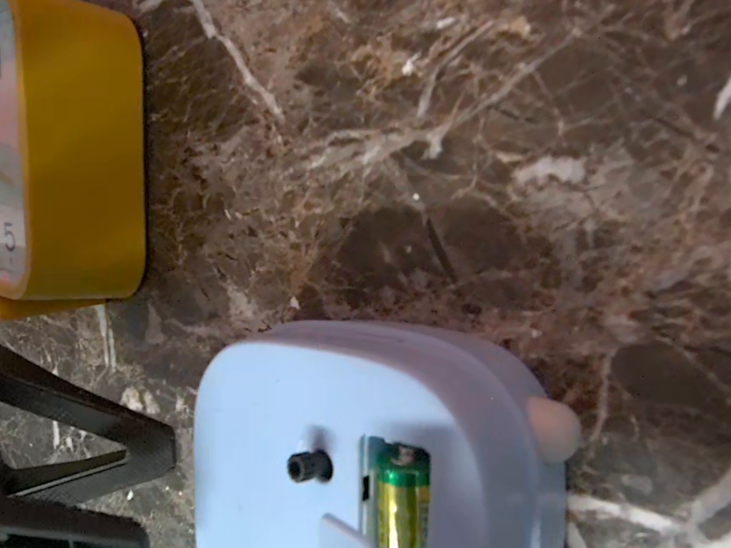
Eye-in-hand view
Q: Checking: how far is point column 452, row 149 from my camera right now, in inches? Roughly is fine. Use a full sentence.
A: From the lens, point column 452, row 149 is about 6 in away.
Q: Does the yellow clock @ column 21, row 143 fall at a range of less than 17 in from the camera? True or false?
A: True
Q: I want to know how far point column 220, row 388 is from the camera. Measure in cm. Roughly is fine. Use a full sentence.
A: Point column 220, row 388 appears at a camera distance of 14 cm.
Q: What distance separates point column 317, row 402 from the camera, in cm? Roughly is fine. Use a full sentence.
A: Seen from the camera, point column 317, row 402 lies at a depth of 12 cm.
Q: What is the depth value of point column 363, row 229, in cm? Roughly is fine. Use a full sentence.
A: In camera coordinates, point column 363, row 229 has a depth of 17 cm.
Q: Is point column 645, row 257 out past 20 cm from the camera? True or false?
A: False
